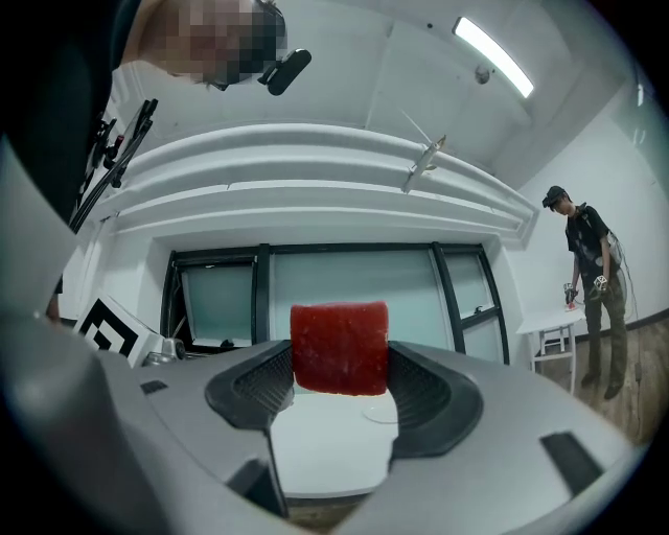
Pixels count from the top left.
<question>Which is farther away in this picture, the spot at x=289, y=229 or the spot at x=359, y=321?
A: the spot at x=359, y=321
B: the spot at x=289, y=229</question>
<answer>B</answer>
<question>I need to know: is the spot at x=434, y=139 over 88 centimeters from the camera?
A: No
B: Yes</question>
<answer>B</answer>
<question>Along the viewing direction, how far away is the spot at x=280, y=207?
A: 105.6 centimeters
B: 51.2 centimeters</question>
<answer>A</answer>
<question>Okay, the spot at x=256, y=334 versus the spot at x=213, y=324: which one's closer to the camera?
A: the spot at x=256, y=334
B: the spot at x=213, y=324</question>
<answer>A</answer>
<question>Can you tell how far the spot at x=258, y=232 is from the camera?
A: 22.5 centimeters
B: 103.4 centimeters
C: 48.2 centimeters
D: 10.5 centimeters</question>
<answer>B</answer>
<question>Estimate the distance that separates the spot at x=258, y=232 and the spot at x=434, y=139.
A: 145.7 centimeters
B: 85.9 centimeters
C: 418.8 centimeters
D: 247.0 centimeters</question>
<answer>D</answer>
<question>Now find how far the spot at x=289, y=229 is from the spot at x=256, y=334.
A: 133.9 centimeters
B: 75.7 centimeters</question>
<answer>B</answer>
